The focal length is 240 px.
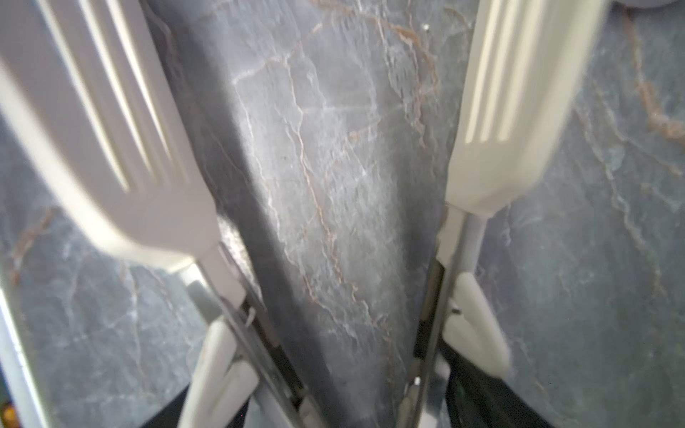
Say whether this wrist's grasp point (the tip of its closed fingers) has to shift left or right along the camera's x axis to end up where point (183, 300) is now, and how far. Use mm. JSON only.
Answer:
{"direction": "left", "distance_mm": 62}

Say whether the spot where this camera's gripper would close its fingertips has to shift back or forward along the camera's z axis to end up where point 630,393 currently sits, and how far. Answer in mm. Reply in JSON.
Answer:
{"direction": "forward", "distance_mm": 20}

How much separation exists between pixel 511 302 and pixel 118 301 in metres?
0.160

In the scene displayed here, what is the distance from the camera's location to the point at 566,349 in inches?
4.31

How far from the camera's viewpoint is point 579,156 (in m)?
0.100

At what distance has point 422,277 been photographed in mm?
100

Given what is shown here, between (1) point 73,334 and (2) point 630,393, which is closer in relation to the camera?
(1) point 73,334

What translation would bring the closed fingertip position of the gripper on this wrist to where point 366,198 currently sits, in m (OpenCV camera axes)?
(0.009, -0.053, 0.000)

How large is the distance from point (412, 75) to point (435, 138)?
24 millimetres

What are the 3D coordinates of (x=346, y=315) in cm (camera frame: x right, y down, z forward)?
(0.0, 4.3, 9.9)

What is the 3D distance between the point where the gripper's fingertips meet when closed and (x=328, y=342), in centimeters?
0.9

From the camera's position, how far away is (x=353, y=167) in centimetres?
9.3

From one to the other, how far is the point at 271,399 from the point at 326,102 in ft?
0.311

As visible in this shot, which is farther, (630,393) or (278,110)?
(630,393)

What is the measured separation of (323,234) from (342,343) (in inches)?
1.75

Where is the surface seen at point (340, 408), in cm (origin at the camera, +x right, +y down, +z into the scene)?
(-0.2, 8.2, 10.4)

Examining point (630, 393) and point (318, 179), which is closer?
point (318, 179)

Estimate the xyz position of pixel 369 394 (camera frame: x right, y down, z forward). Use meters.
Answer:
(0.010, 0.077, 0.104)

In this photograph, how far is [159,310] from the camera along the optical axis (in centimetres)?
9.3

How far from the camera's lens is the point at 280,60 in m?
0.087

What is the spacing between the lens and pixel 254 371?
6.9 cm

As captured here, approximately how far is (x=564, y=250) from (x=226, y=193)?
14.2 cm

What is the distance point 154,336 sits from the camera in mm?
94

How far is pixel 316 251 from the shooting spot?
95 mm
